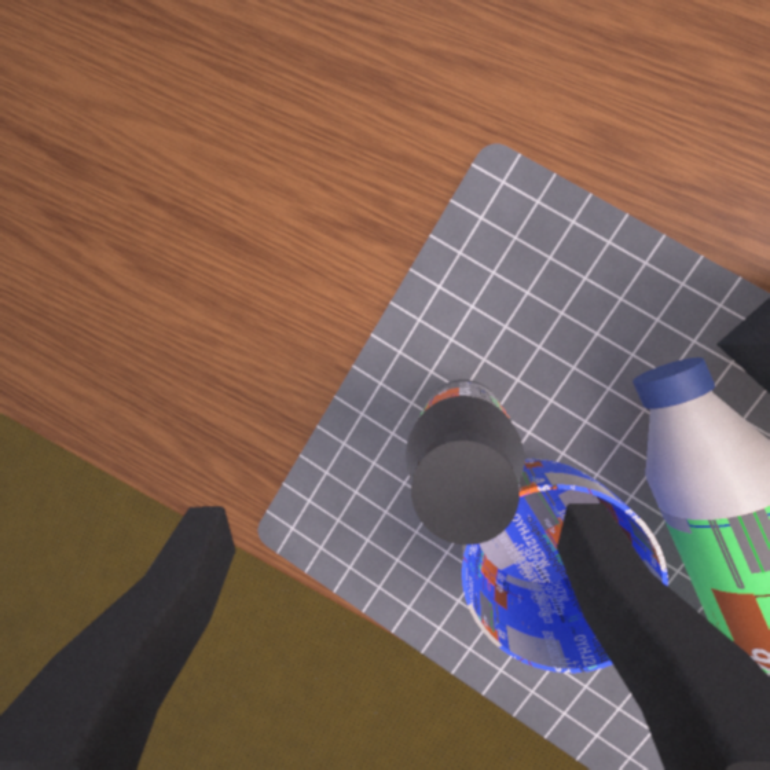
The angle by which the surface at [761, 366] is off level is 90 deg.
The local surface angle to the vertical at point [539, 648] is 1 deg.
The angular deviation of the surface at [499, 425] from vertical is 17 deg.
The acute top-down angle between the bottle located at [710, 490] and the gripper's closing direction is 66 deg.
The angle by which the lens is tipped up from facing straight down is 11 deg.
